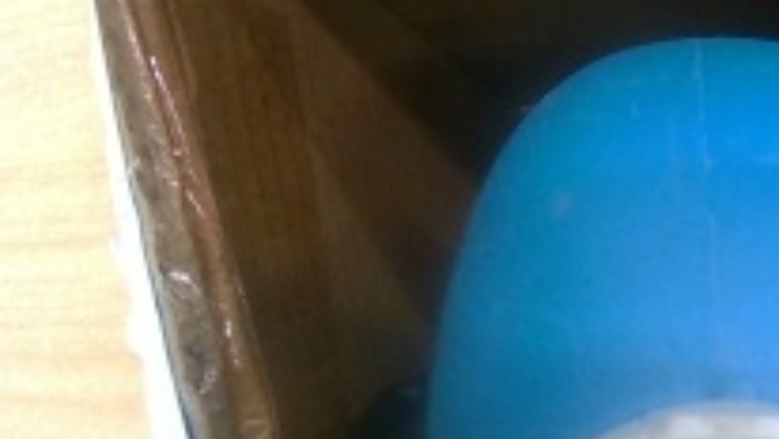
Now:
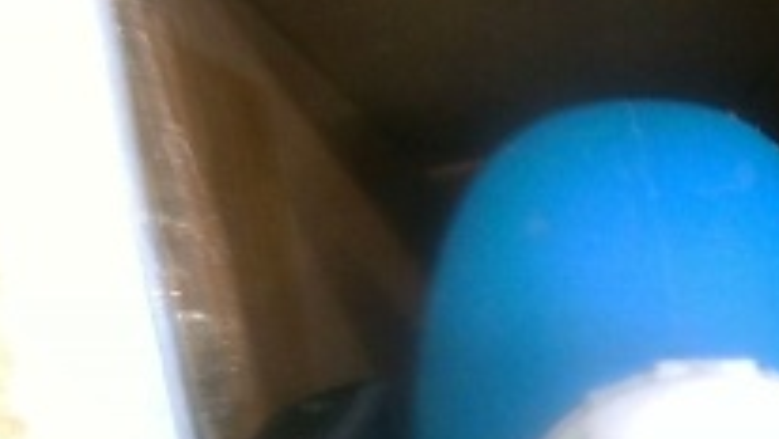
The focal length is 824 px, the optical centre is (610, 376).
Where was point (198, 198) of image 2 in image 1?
[174, 140]
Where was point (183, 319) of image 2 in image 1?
[160, 277]
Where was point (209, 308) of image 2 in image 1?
[191, 268]
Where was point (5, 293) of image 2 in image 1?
[123, 232]
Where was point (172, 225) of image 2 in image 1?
[148, 171]
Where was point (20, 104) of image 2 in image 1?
hidden
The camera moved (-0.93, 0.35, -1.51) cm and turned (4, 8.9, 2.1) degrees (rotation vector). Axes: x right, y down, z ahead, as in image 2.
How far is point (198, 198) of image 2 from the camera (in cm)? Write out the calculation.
Match in image 1: (174, 140)
Lens distortion: small
With the camera's turn undone = (174, 140) rotated by (-4, -8.9, -2.1) degrees = (-4, 200)
Disparity in x = -4 - 198 = -202 px
Pixels from centre = -4 - 610 = -614 px
Depth = (focal length × move right - pixels from centre × move ahead) / disparity = (824 × (-0.93) - (-614) × (-1.51)) / (-202) = (-766.32 - 927.14) / (-202) = -1693.46 / (-202) = 8.4 cm
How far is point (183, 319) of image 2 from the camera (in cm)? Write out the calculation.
Match in image 1: (160, 277)
Lens distortion: small
With the camera's turn undone = (160, 277) rotated by (-4, -8.9, -2.1) degrees = (-23, 348)
Disparity in x = -23 - 183 = -206 px
Pixels from centre = -23 - 610 = -633 px
Depth = (focal length × move right - pixels from centre × move ahead) / disparity = (824 × (-0.93) - (-633) × (-1.51)) / (-206) = (-766.32 - 955.83) / (-206) = -1722.15 / (-206) = 8.4 cm
